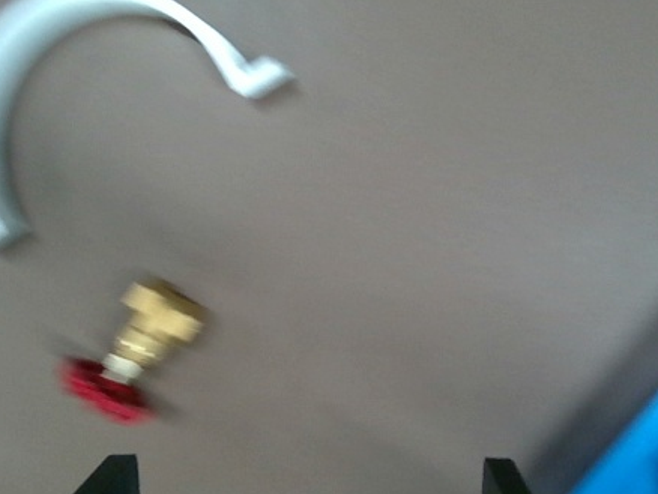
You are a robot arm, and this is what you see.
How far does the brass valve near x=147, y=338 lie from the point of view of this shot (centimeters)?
I'd say 31.4 centimeters.
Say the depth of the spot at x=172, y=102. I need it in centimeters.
That's 32.5 centimeters.
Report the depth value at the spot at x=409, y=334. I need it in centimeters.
Close to 33.4 centimeters.
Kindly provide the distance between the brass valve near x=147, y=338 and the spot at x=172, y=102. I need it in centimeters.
13.0 centimeters
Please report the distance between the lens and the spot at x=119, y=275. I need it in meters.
That's 0.338 meters.
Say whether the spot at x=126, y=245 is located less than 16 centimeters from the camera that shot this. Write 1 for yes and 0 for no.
0
